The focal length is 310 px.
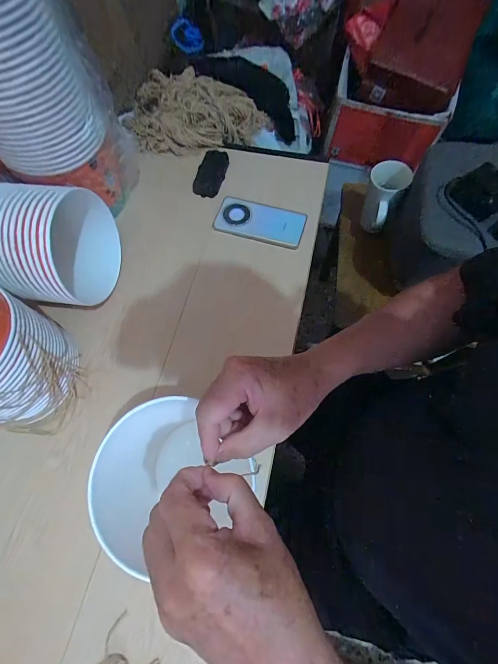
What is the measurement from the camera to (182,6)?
3.191 ft

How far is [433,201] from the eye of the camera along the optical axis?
0.571 m

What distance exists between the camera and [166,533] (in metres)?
0.184

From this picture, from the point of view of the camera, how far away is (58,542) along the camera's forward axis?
1.322 feet

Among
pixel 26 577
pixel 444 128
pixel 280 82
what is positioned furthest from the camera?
pixel 444 128

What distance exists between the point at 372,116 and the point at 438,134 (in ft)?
0.936

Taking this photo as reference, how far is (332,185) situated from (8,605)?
140.9 centimetres

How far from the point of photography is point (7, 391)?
360mm

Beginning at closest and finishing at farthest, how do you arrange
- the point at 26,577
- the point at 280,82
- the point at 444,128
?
the point at 26,577 → the point at 280,82 → the point at 444,128

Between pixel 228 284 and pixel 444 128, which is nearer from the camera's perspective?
pixel 228 284

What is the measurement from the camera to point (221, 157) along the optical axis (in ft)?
2.059

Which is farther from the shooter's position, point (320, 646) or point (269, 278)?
point (269, 278)

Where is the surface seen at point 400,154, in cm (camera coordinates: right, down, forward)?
(56.5, -65.8, 115.3)

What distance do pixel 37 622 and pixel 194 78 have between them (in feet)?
2.990

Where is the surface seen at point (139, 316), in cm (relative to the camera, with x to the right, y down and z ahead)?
(-20.4, -2.7, 56.8)

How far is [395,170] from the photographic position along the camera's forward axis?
0.698 metres

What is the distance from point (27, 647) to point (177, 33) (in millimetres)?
1523

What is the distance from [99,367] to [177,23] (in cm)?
120.5

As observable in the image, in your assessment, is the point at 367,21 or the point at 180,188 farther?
the point at 367,21

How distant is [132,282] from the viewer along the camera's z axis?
1.831 ft

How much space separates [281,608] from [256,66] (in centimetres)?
121.4

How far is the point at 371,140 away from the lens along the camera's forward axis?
3.579 ft

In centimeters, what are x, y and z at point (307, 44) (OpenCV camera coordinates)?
(22.7, -111.4, 120.6)
